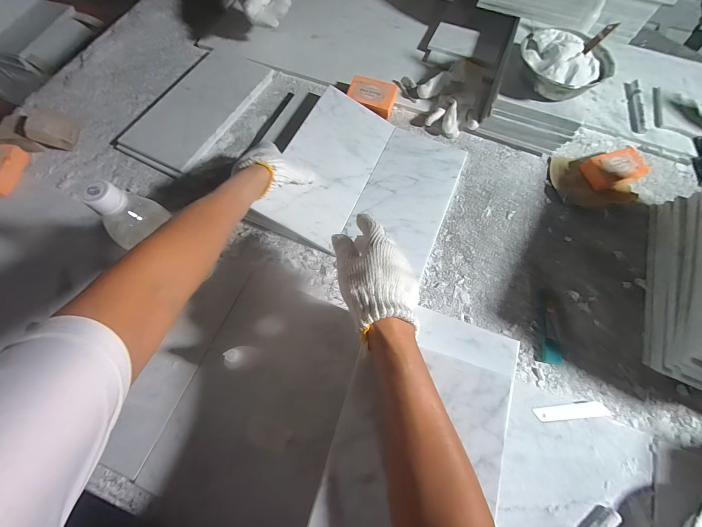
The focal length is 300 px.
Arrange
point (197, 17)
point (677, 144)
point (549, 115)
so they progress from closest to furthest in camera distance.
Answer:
1. point (549, 115)
2. point (677, 144)
3. point (197, 17)

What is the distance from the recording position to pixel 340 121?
567 millimetres

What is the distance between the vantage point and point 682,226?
1.578 ft

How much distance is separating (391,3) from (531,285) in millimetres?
779

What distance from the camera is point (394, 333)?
0.273 m

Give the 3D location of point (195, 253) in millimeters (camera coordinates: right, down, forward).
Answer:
(-151, -9, 290)

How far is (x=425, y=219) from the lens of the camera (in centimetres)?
52.8

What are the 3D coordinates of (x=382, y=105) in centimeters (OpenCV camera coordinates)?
(6.4, -31.8, 60.1)

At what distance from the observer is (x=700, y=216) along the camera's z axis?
463mm

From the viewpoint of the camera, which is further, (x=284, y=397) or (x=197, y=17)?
(x=197, y=17)

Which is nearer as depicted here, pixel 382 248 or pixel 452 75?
pixel 382 248

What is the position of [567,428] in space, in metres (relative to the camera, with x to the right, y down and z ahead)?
(0.292, 0.222, 0.403)

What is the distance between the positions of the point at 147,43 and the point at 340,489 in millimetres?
972

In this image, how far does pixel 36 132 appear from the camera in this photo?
53.2 centimetres

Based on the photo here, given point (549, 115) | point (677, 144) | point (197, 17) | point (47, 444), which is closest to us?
point (47, 444)

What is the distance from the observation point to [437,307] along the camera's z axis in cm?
47.2

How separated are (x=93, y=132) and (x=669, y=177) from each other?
114.4 cm

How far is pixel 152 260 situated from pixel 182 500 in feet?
1.053

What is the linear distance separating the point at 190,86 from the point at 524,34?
0.663 meters

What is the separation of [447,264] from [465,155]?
232 mm

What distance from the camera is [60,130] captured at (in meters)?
0.544

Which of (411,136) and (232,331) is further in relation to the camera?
(411,136)

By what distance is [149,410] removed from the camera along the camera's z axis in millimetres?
406
